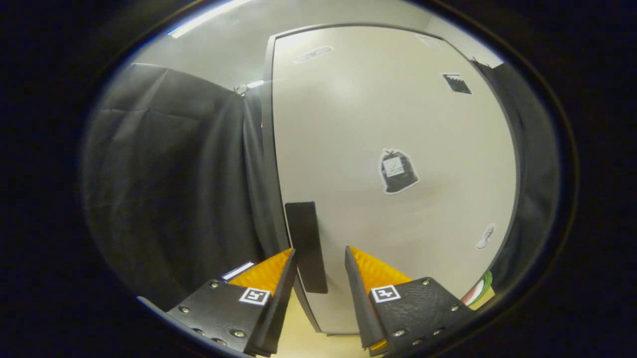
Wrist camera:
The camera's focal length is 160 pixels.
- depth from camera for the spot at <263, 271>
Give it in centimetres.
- 10.1 cm.
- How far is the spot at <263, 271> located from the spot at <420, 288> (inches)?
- 4.3 in.
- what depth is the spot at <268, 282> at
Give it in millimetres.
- 87 mm.
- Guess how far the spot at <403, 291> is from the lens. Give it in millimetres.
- 63 mm.
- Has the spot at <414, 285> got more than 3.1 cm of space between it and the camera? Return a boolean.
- True
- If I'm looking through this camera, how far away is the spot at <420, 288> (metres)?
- 0.061 m.
